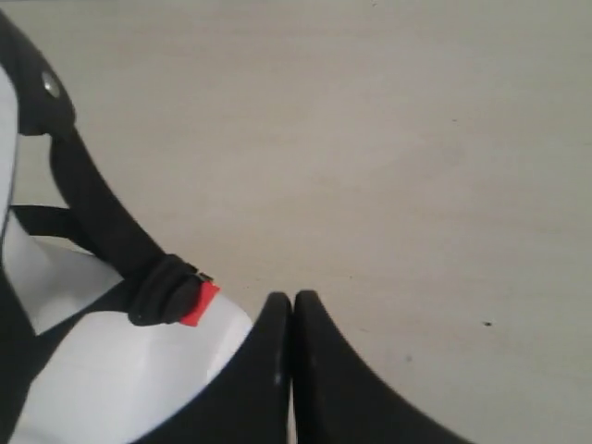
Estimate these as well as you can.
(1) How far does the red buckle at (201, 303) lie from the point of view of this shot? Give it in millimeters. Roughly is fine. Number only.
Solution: 196
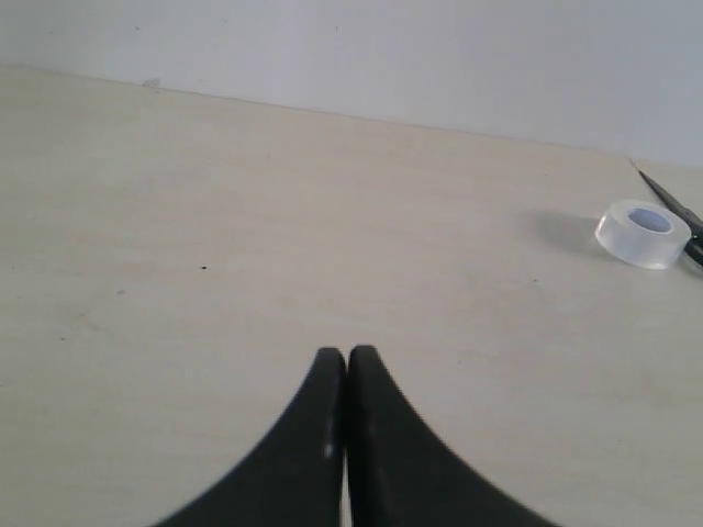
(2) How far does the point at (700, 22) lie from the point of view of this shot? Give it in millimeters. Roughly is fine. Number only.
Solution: 575
